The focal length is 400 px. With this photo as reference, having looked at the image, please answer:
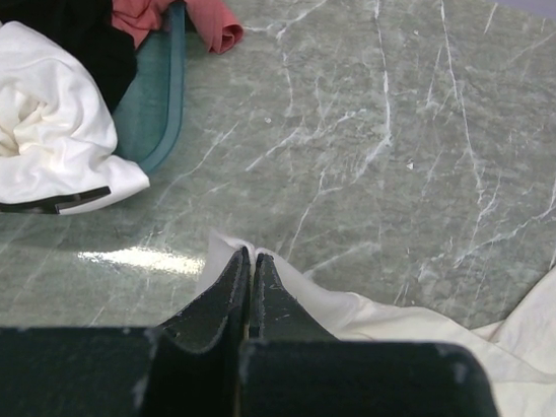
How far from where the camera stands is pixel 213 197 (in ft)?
1.357

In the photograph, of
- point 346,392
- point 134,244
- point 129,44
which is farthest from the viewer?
point 129,44

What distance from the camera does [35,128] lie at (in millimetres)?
311

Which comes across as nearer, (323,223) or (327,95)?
(323,223)

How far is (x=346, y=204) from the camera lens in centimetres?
44.4

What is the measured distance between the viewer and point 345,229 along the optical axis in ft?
1.427

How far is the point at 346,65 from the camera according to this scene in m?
0.495

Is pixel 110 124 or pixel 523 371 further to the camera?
pixel 523 371

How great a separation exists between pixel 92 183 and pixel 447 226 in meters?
0.379

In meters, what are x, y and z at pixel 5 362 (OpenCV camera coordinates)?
(-0.022, 0.013, 0.032)

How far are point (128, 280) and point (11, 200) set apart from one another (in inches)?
5.19

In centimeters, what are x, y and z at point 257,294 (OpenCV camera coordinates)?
(-0.5, 2.2, 10.2)

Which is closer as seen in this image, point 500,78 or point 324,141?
point 324,141

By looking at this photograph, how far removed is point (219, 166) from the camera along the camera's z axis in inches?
16.70

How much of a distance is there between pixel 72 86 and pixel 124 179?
0.310 feet

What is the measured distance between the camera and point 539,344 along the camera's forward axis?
1.467ft

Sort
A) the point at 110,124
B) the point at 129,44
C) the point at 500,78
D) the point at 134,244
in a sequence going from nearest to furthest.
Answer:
1. the point at 110,124
2. the point at 134,244
3. the point at 129,44
4. the point at 500,78

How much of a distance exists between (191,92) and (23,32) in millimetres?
167

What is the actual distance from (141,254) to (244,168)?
0.451 feet

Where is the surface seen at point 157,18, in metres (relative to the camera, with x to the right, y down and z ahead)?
(-0.127, -0.200, 0.417)

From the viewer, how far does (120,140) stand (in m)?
0.409

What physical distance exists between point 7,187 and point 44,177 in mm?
25

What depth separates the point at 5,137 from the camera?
0.307 metres
